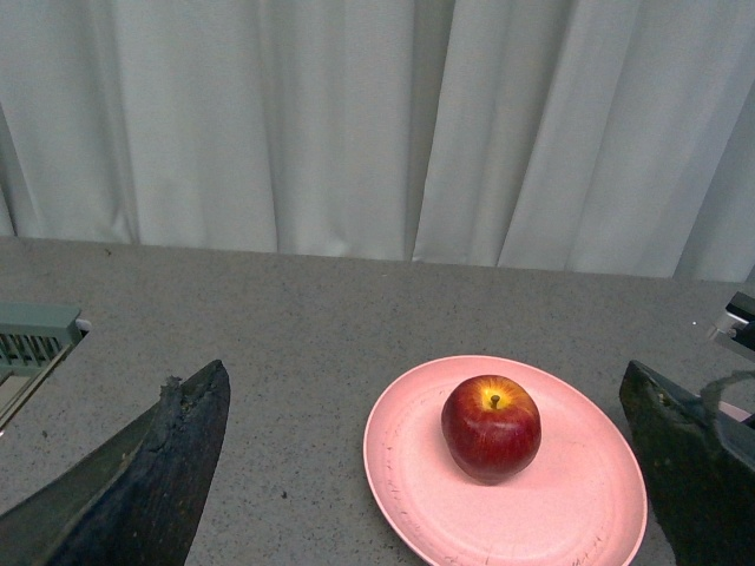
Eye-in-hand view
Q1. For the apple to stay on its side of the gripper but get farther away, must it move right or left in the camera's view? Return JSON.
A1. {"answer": "right"}

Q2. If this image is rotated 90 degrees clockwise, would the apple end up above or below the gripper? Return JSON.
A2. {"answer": "below"}

